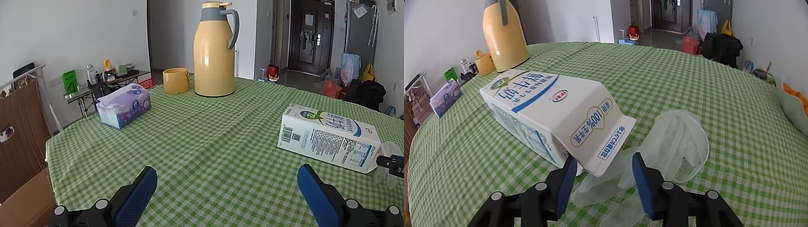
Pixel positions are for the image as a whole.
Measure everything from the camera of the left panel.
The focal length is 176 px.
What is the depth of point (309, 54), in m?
4.092
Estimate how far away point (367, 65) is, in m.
2.031
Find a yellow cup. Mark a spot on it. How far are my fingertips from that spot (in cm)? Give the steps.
Where the fingertips would meet: at (225, 164), depth ≈ 13.1 cm
Yellow cup: at (175, 80), depth ≈ 57.8 cm
Ahead = object depth − fingertip depth = 57.8 − 13.1 = 44.7 cm
Right of the fingertips ≈ -17.2 cm
Down from the fingertips ≈ -16.3 cm
Straight-line distance = √(ahead² + right² + down²) = √(44.7² + (-17.2)² + (-16.3)²) = 50.6 cm
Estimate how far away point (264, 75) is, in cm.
307.1
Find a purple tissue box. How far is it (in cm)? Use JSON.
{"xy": [124, 106], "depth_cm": 38.1}
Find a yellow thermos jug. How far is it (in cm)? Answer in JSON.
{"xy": [214, 52], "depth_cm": 50.6}
